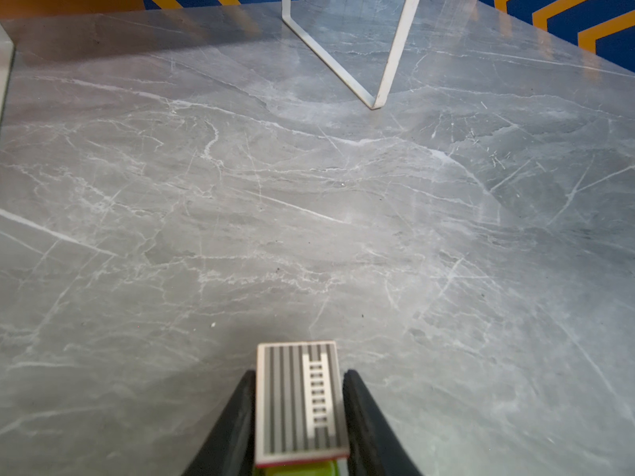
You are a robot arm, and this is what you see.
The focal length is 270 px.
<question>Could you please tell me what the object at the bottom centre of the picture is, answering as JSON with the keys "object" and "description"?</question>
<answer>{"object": "small block-like item", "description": "pale ridged top with a bit of green below, between two dark gripper fingers"}</answer>
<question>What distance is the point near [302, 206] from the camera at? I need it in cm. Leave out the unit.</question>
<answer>16.8</answer>
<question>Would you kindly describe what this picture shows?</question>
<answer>A gripper with dark fingers is at a small ridged object above a grey, marble-patterned surface, with a white frame and blue-and-orange striped surfaces in the background.</answer>
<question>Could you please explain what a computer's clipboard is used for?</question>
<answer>It temporarily holds copied or cut content so that it can be pasted somewhere else.</answer>
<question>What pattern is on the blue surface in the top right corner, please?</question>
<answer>Angled orange stripes</answer>
